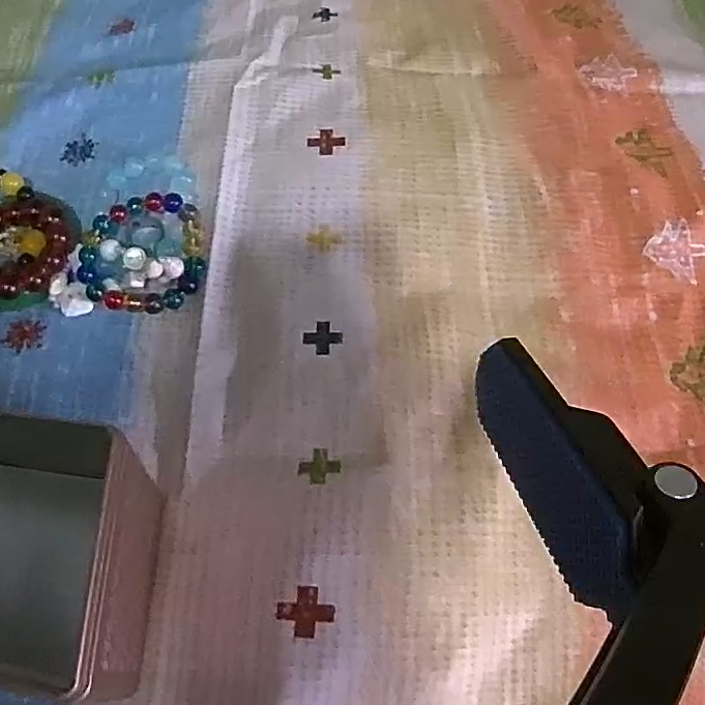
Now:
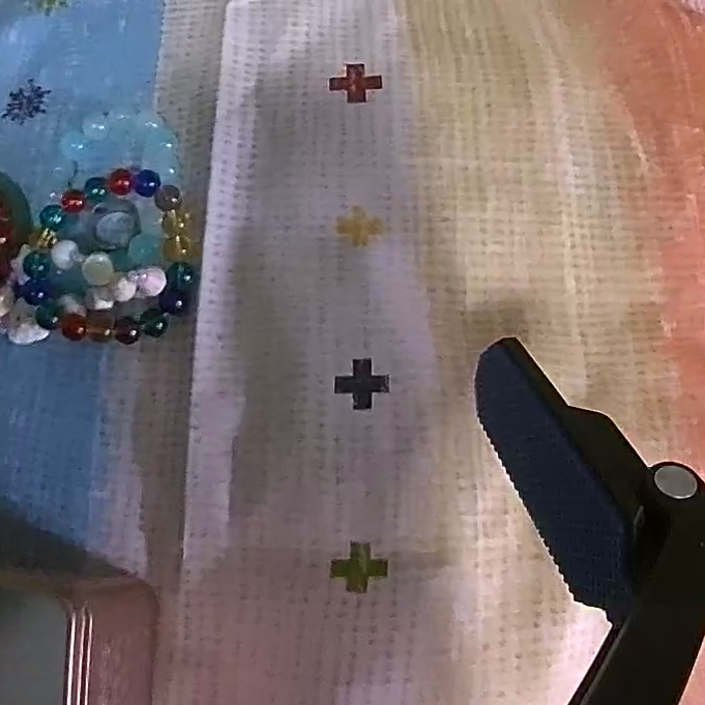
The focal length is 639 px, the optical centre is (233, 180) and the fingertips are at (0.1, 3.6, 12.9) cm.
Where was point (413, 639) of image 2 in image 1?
[360, 519]
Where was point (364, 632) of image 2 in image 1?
[323, 513]
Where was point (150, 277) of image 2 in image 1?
[173, 264]
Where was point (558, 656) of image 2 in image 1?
[483, 550]
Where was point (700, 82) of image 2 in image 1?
[598, 139]
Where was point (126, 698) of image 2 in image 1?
[134, 580]
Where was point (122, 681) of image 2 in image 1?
[132, 566]
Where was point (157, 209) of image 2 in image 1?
[179, 221]
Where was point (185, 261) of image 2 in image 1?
[198, 256]
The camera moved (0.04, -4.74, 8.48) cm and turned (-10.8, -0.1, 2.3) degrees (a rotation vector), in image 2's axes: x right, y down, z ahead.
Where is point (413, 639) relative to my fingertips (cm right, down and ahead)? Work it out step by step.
Match in image 1: (360, 519)
Lens distortion: too large to triangulate
Depth by eye ~ 14.1 cm
Right of the camera ~ 5.1 cm
Down from the camera ~ 13.0 cm
From the fingertips = (right, down, depth) - fingertips = (5.1, 13.0, 14.1) - (0.1, 3.6, 12.9) = (5.0, 9.4, 1.2) cm
Between the fingers? no
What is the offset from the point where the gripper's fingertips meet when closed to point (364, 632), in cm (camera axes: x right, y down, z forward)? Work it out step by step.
Match in image 1: (323, 513)
Lens distortion: too large to triangulate
Depth by eye ~ 14.5 cm
Right of the camera ~ 3.7 cm
Down from the camera ~ 12.8 cm
From the fingertips = (right, down, depth) - fingertips = (3.7, 12.8, 14.5) - (0.1, 3.6, 12.9) = (3.6, 9.2, 1.6) cm
Between the fingers? no
